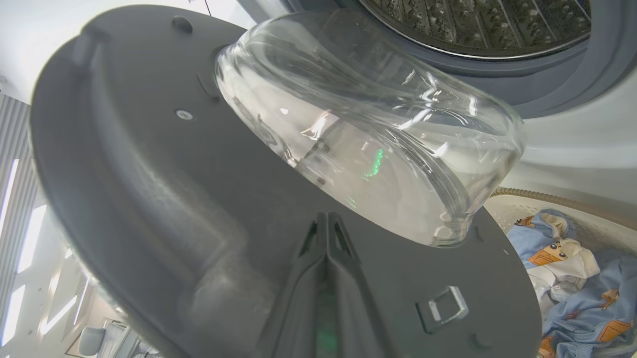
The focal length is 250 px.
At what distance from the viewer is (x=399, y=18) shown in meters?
0.356

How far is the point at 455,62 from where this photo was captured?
32.9 centimetres

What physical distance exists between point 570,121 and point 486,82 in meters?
0.095

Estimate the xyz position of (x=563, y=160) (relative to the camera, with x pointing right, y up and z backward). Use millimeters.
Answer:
(311, 21, -298)

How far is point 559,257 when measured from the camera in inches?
13.78

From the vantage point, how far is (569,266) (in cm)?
34.4

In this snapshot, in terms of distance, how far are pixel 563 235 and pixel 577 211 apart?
46 millimetres

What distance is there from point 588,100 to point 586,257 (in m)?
0.269

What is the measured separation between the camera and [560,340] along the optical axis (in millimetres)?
297

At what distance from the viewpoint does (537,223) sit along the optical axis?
36.6cm

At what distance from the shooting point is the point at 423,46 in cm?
35.1

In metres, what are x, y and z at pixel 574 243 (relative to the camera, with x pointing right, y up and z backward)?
(0.367, -0.095, -0.335)

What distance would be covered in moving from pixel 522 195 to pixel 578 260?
11.7 cm

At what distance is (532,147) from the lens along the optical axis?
1.031ft

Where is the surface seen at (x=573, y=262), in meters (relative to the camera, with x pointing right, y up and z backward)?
(0.373, -0.124, -0.339)

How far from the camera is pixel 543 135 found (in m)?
0.280
